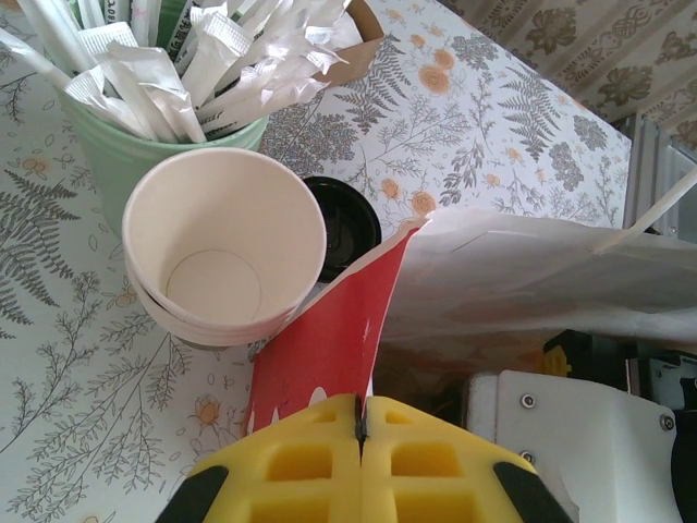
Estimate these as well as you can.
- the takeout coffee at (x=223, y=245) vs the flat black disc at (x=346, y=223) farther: The flat black disc.
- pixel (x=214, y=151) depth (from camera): 7.8 inches.
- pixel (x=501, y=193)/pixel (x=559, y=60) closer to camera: Pixel (x=501, y=193).
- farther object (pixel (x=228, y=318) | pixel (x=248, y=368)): Pixel (x=248, y=368).
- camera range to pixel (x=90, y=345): 11.5 inches.
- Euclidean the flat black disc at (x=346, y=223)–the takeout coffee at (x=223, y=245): 4.9 inches.
